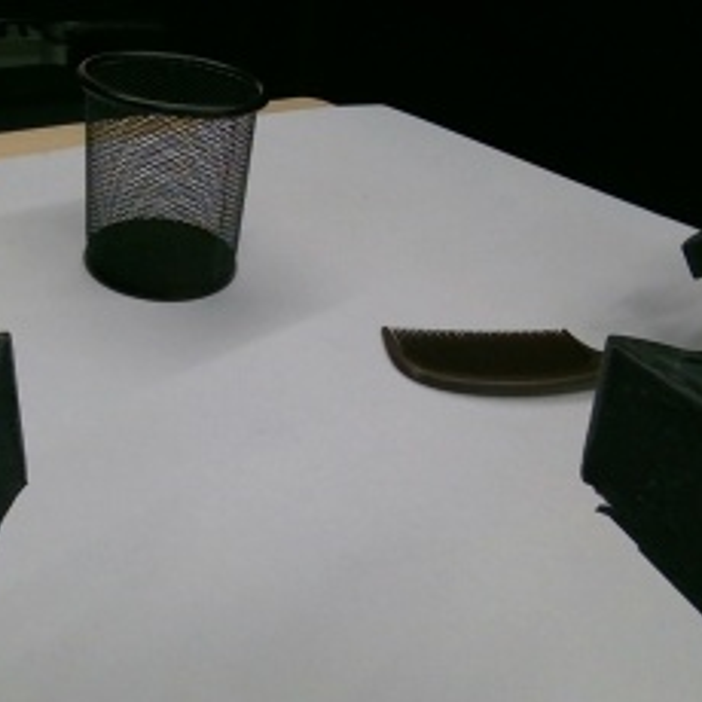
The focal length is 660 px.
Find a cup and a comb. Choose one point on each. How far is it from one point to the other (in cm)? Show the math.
Cup: at (148, 196), depth ≈ 30.5 cm
Comb: at (474, 361), depth ≈ 32.7 cm
Offset in the image plane ≈ 17.5 cm
Depth offset = 32.7 - 30.5 = 2.2 cm
Total distance = √(offset in the image plane² + depth offset²) = √(17.5² + 2.2²) = 17.6 cm
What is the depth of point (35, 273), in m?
0.342
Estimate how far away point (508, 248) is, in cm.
45.4
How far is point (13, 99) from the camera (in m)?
1.197
